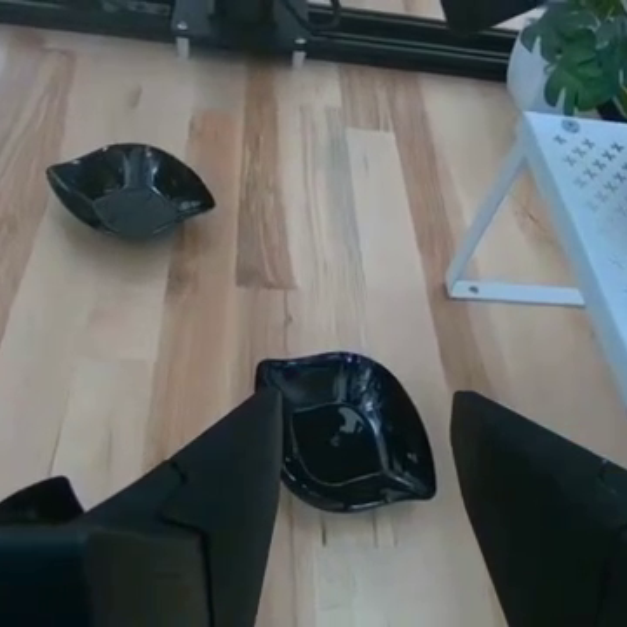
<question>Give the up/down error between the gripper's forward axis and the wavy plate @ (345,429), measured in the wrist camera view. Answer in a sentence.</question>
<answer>It's 4.1 inches down.</answer>
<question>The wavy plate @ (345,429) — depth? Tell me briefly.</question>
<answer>Estimated at 11.7 inches.</answer>
